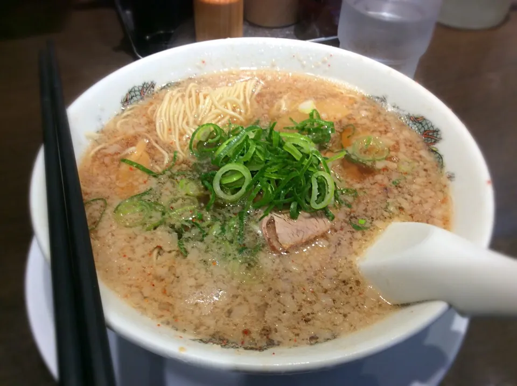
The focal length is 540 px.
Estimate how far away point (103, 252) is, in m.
0.237
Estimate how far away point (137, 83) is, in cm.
30.1
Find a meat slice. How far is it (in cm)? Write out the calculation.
Position in the image: (292, 229)
Opposite edges: (263, 234), (330, 224)
Apparent size = √((330 - 263)² + (234 - 224)²) = 68 px
Actual size ≈ 3.2 cm
Depth = focal length · actual size / apparent size = 540 · 3.2 / 68 = 25.4 cm
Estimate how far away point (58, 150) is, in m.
0.238
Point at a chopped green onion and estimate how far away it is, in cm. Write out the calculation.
Position in the image: (369, 149)
Opposite edges: (350, 147), (389, 151)
Apparent size = √((389 - 350)² + (151 - 147)²) = 39 px
Actual size ≈ 2.0 cm
Depth = focal length · actual size / apparent size = 540 · 2.0 / 39 = 27.7 cm
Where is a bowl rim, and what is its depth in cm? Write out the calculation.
Position in the image: (255, 363)
Opposite edges: (32, 202), (491, 227)
Apparent size = √((491 - 32)² + (227 - 202)²) = 460 px
Actual size ≈ 17.3 cm
Depth = focal length · actual size / apparent size = 540 · 17.3 / 460 = 20.3 cm
